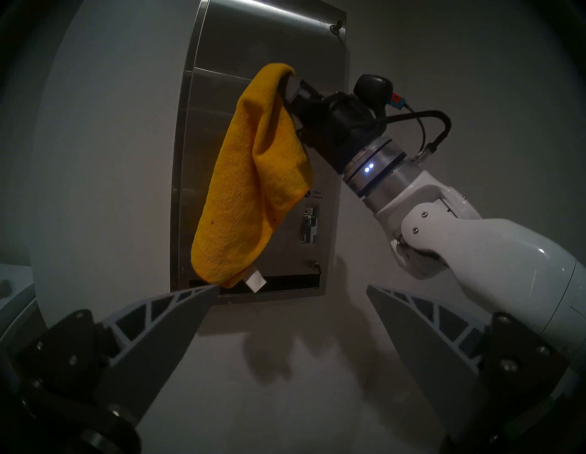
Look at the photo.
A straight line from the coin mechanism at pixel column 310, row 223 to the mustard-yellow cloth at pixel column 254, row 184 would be twenty-one centimetres long.
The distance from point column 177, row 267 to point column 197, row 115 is twenty-six centimetres.
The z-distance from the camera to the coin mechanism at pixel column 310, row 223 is forty-five centimetres.
